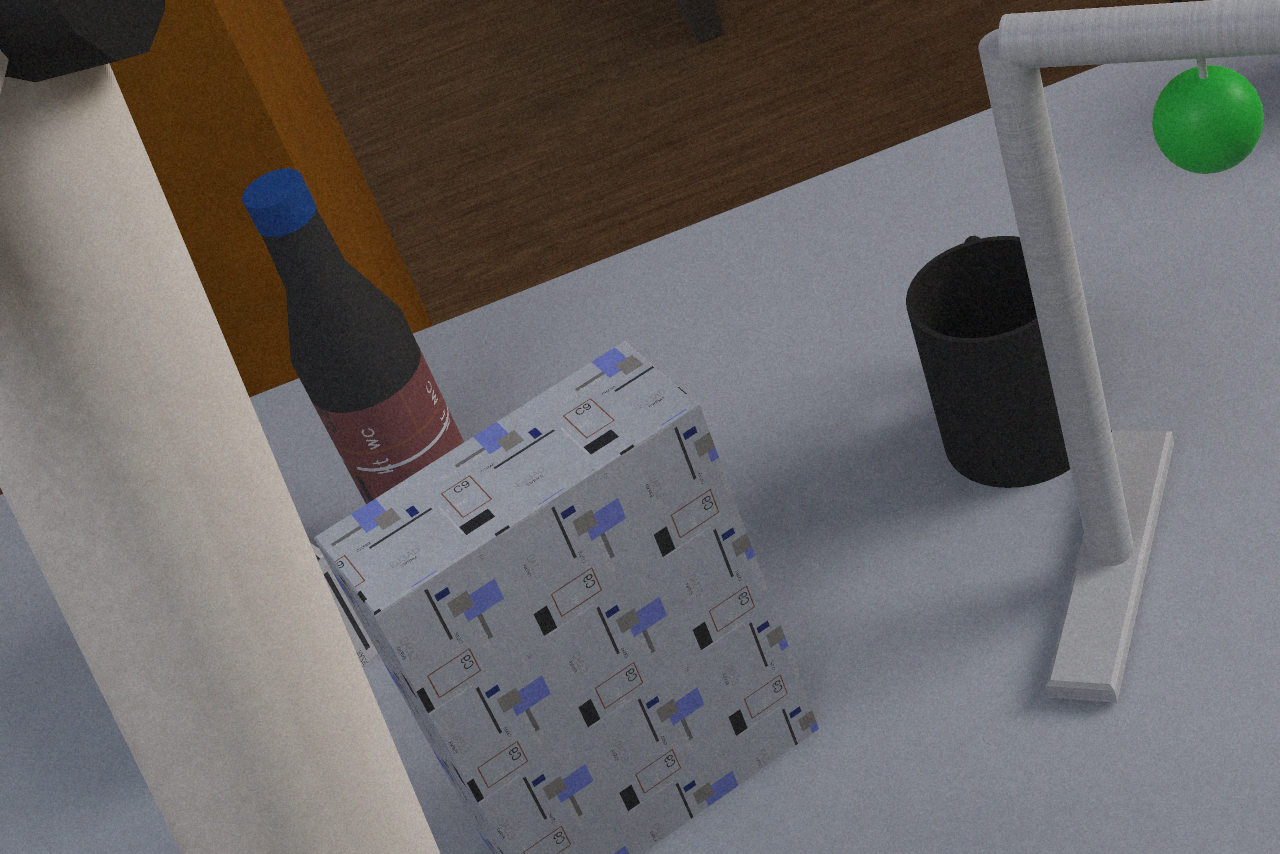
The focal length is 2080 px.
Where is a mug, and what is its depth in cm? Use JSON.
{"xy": [987, 374], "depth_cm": 96.8}
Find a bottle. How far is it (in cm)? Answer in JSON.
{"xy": [350, 345], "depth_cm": 100.1}
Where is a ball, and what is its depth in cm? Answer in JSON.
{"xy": [1208, 120], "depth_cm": 75.3}
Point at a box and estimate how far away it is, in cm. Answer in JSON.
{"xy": [578, 616], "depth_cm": 83.1}
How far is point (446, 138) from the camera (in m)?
3.111
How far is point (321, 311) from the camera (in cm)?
99.4
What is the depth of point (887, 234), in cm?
119.2
